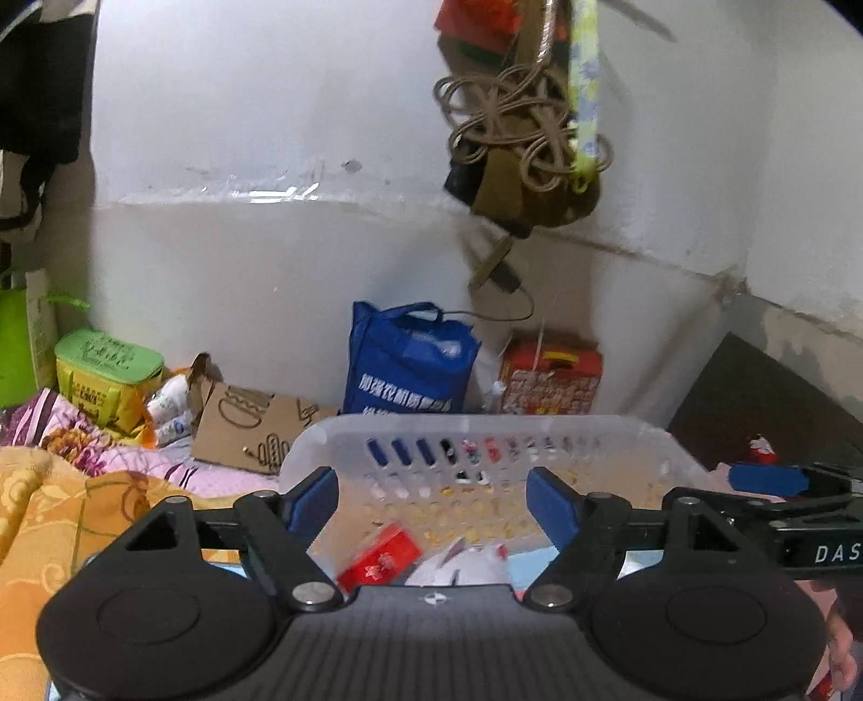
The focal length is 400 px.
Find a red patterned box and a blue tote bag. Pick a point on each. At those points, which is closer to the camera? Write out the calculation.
Red patterned box: at (550, 378), depth ≈ 97.3 cm
Blue tote bag: at (410, 362), depth ≈ 77.9 cm
Comparison: 77.9 < 97.3
Answer: blue tote bag
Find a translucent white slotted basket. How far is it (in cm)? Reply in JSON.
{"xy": [486, 424], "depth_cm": 27.7}
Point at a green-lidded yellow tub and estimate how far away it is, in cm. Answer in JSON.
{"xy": [108, 372], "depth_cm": 65.7}
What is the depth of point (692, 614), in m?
0.047
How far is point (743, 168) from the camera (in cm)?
81.8
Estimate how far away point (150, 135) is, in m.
0.583
